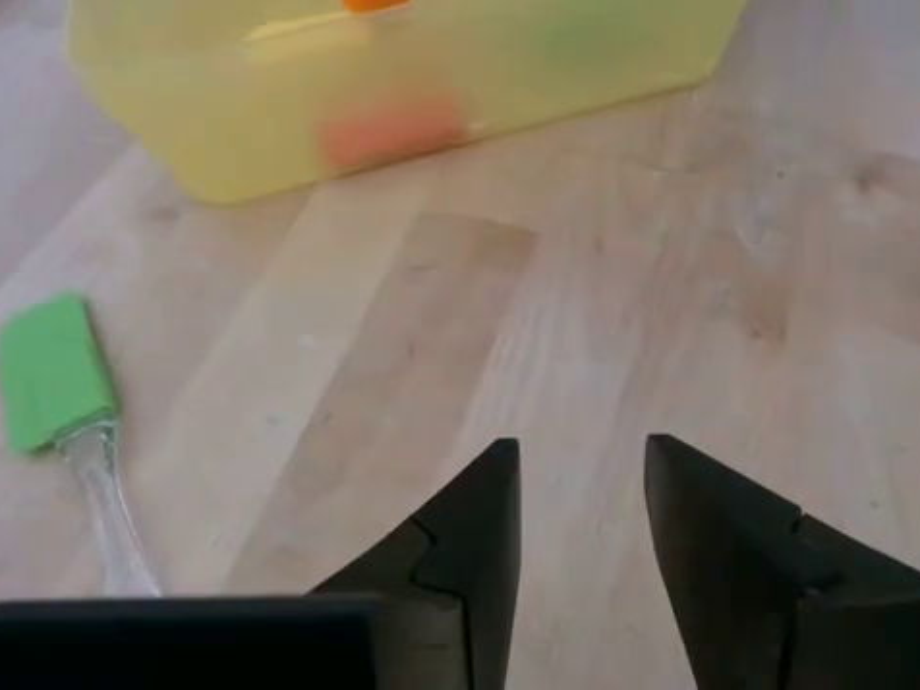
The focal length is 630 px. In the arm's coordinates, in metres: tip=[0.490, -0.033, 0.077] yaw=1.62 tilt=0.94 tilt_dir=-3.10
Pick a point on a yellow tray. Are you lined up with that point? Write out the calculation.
Yellow tray: pixel (397, 111)
Spot straight below the gripper: (556, 575)
Gap right in the picture ≈ -0.058 m
Gap up in the picture ≈ 0.171 m
Picture right, in the arm's axes = (cos(yaw), sin(yaw)) = (cos(1.62), sin(1.62)) = (-0.049, 0.999)
Picture up, in the arm's axes = (-sin(yaw), cos(yaw)) = (-0.999, -0.049)
Move = gap right × picture right + gap up × picture up = -0.058 × (-0.049, 0.999) + 0.171 × (-0.999, -0.049) = (-0.168, -0.066) m
New position = tip + move = (0.490, -0.033) + (-0.168, -0.066) = (0.322, -0.099) m
Length of the move = √((-0.168)² + (-0.066)²) = 0.180 m
Lined up (within 0.02 m)? 0.180 ≥ 0.02, so no
